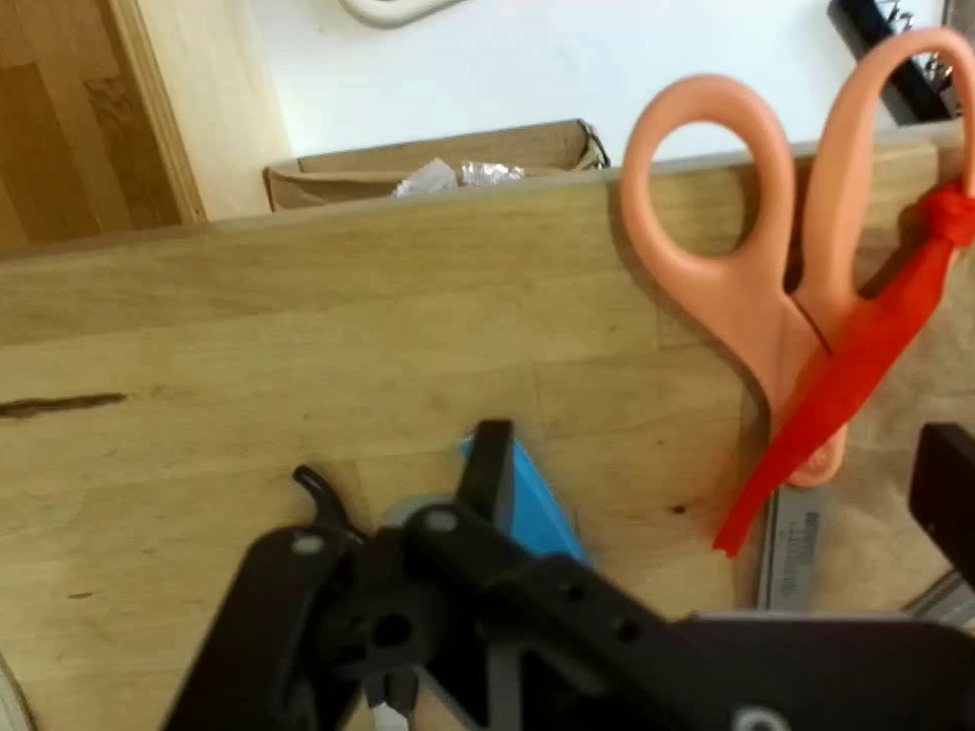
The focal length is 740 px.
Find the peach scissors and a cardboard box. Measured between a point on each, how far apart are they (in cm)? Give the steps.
Peach scissors: pixel (779, 328), depth ~ 19.1 cm
Cardboard box: pixel (553, 148), depth ~ 35.8 cm
Difference in the image plane ~ 11.4 cm
Depth difference = 35.8 - 19.1 = 16.7 cm
Distance = sqrt(difference in the image plane**2 + depth difference**2) = sqrt(11.4**2 + 16.7**2) = 20.2 cm
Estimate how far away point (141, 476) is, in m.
0.219
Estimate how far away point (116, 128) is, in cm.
107.8
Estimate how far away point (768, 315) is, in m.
0.190
